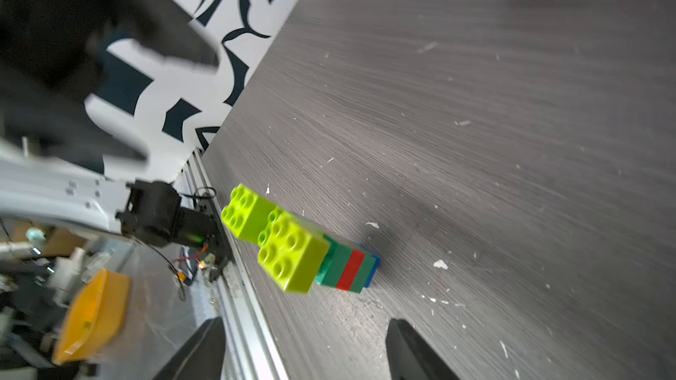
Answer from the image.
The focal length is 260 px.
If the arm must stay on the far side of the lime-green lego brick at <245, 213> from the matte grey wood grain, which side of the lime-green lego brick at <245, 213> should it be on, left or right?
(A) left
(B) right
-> A
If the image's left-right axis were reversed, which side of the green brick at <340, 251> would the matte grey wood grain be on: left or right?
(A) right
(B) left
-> B
